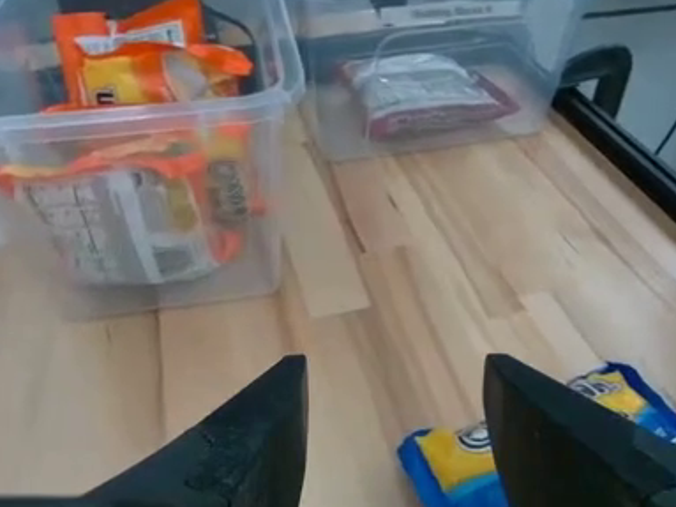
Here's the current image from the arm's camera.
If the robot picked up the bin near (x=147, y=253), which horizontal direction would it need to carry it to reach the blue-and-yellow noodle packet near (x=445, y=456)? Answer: right
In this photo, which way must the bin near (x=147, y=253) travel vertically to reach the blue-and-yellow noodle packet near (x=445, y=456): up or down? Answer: down
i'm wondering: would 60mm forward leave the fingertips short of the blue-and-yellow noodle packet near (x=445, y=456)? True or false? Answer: true
